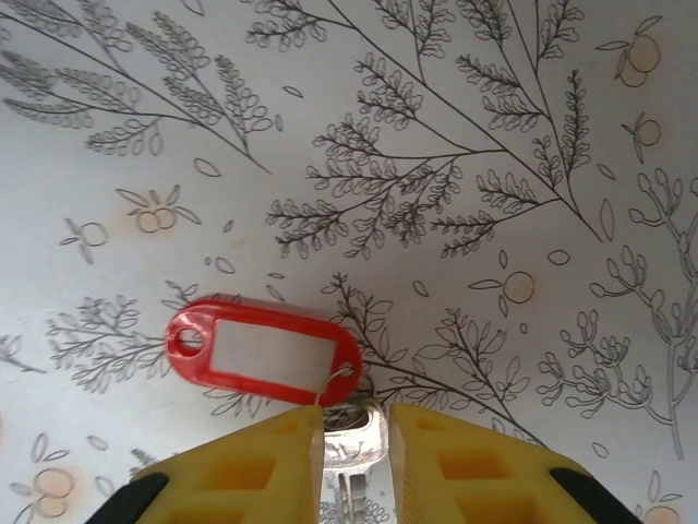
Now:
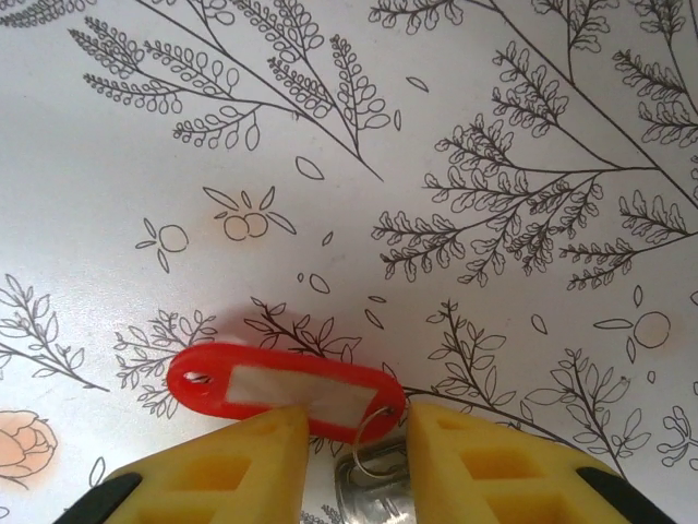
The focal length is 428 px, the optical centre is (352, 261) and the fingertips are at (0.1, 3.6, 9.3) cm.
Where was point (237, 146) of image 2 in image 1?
[143, 153]
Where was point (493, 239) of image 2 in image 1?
[371, 218]
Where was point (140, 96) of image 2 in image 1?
[54, 115]
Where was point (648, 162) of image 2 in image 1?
[497, 145]
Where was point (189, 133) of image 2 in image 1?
[100, 144]
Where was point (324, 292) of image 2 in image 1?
[230, 272]
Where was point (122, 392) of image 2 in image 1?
[58, 372]
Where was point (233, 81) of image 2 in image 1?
[135, 98]
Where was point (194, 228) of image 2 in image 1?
[111, 224]
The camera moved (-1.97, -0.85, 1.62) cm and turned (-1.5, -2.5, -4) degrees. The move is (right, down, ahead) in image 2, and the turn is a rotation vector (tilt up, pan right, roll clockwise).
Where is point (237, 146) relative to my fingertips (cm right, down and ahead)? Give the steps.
Match in image 1: (143, 153)
Lens distortion: small
Without the rotation = (143, 153) rotated by (1.5, 2.5, 4) degrees = (172, 130)
Disparity in x = 172 - 237 = -65 px
Pixels from centre = 172 - 352 = -180 px
Depth = (focal length * move right - pixels from centre * move ahead) / disparity = (428 * (-1.97) - (-180) * 1.62) / (-65) = (-843.16 - (-291.6)) / (-65) = -551.56 / (-65) = 8.5 cm
Right of the camera = (x - centre x) * depth / focal length = (237 - 352) * 8.5 / 428 = -2.3 cm
Down from the camera = (y - centre y) * depth / focal length = (146 - 261) * 8.5 / 428 = -2.3 cm
From the fingertips = (right, down, depth) - fingertips = (-2.3, -2.3, 8.5) - (0.1, 3.6, 9.3) = (-2.4, -5.9, -0.8) cm
Between the fingers? no
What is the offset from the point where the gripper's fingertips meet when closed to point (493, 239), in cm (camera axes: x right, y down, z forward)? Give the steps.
Match in image 1: (371, 218)
Lens distortion: small
Without the rotation = (371, 218) rotated by (1.5, 2.5, 4) degrees = (393, 209)
Disparity in x = 393 - 493 = -100 px
Pixels from centre = 393 - 352 = 41 px
Depth = (focal length * move right - pixels from centre * move ahead) / disparity = (428 * (-1.97) - 41 * 1.62) / (-100) = (-843.16 - 66.42) / (-100) = -909.58 / (-100) = 9.1 cm
Right of the camera = (x - centre x) * depth / focal length = (493 - 352) * 9.1 / 428 = 3.0 cm
Down from the camera = (y - centre y) * depth / focal length = (239 - 261) * 9.1 / 428 = -0.5 cm
From the fingertips = (right, down, depth) - fingertips = (3.0, -0.5, 9.1) - (0.1, 3.6, 9.3) = (2.9, -4.1, -0.2) cm
Between the fingers? no
